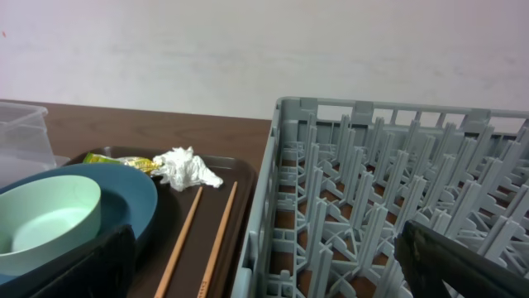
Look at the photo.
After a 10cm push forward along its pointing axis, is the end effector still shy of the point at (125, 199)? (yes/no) yes
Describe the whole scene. A grey plastic rack with rows of upright prongs stands on a dark brown surface in front of a plain white wall. To its left are a dark tray with two thin wooden sticks, a crumpled white item and a shiny yellow-green wrapper, along with a pale green bowl on a blue dish. Black gripper fingers show at the lower left and right edges.
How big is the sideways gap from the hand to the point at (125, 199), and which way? Roughly 18.1cm left for the point at (125, 199).
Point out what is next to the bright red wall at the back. The wall at the back is white, not red, and the grey pronged rack stands in front of it.
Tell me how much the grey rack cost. The photo can't tell me what the rack cost.
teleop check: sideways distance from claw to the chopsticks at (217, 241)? Just about 5.1cm left.
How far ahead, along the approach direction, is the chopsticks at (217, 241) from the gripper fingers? Something like 16.1cm.
